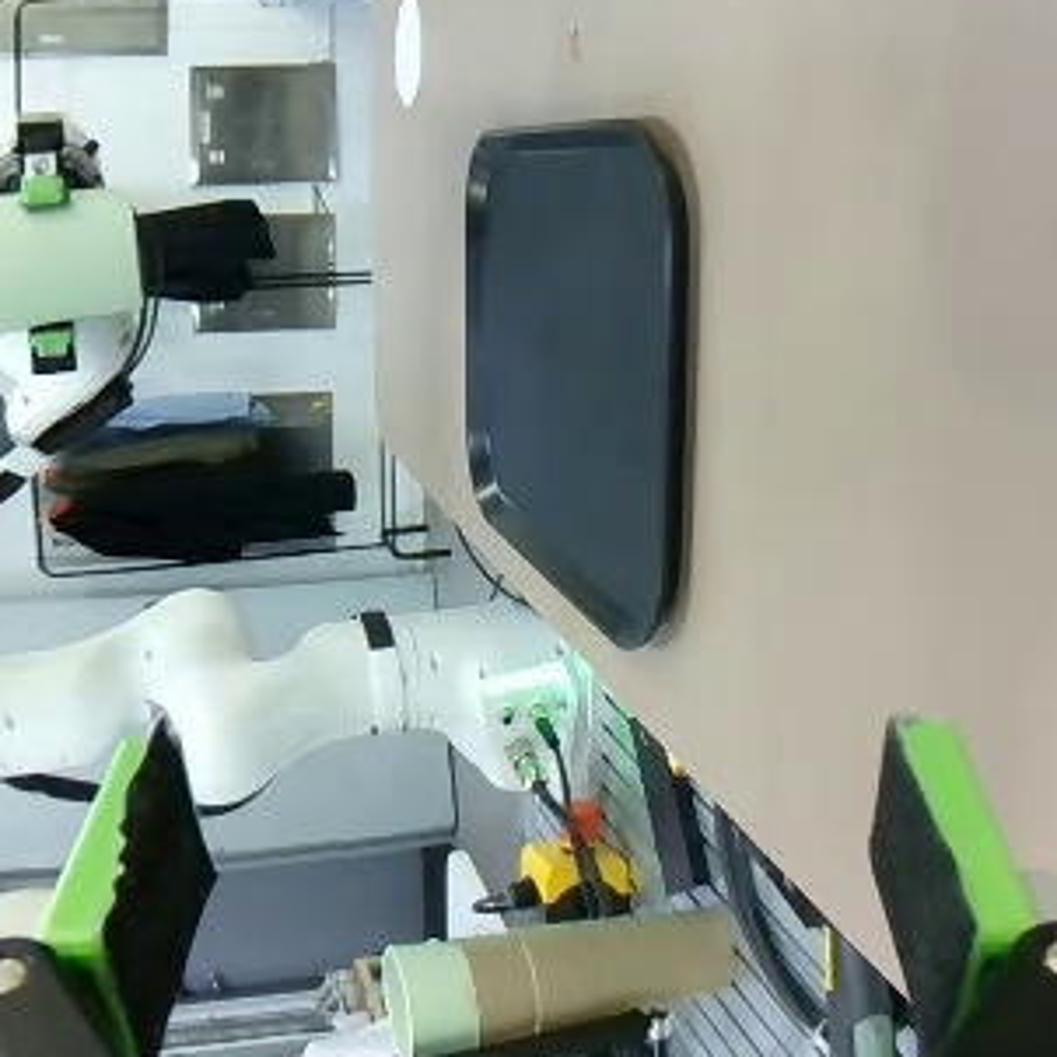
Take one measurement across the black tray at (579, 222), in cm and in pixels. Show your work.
Real size ≈ 26.1 cm
Edge pixels: (577, 127), (577, 603)
Size in pixels = 603 − 127 = 476 px
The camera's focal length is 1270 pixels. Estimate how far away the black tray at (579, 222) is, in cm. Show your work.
Distance from the camera = focal length × real size / size in pixels = 1270 × 26.1 / 476 = 69.6 cm
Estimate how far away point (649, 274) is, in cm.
59.6
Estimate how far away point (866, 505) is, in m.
0.439
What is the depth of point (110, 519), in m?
4.319
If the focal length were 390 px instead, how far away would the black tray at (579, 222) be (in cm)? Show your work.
Distance from the camera = focal length × real size / size in pixels = 390 × 26.1 / 476 = 21.4 cm
